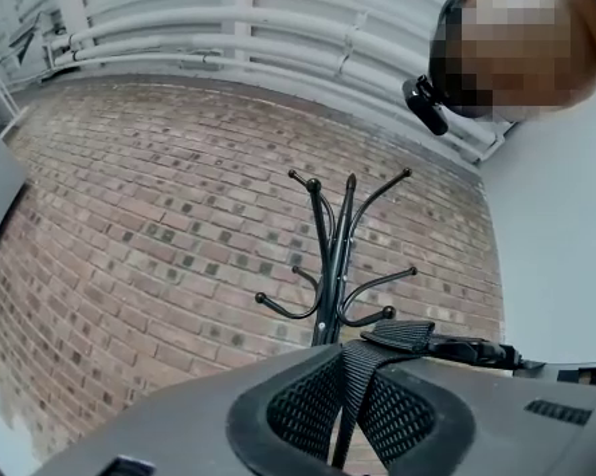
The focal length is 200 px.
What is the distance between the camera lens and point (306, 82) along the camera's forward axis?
102.4 centimetres

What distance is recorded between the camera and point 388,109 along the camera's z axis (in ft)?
3.169

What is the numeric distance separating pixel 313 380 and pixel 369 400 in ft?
0.101

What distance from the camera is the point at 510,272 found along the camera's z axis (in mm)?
686

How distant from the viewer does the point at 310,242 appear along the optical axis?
715mm

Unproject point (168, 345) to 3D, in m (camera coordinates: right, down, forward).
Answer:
(-0.401, 0.311, 0.535)

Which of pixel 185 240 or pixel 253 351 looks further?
pixel 185 240

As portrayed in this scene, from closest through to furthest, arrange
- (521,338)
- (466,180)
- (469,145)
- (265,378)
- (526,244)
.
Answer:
(265,378) < (521,338) < (526,244) < (469,145) < (466,180)

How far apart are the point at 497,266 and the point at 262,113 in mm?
1517

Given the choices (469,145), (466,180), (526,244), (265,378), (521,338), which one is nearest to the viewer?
(265,378)

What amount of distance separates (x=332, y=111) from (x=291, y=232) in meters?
0.841

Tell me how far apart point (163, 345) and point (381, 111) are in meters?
1.469

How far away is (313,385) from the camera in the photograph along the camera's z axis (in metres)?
0.079

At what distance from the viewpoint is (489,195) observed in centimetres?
96.1

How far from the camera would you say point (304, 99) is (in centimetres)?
111.0

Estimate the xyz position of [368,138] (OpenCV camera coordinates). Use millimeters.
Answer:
(371, -560, 1018)

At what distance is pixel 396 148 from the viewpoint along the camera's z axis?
40.35 inches

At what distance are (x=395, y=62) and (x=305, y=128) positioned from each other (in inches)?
29.10

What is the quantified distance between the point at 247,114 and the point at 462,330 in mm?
1438

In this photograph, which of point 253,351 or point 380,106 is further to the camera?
point 380,106

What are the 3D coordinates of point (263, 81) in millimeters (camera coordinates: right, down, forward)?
(-251, -975, 1117)

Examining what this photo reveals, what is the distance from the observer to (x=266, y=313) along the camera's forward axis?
60.2cm

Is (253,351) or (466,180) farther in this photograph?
(466,180)
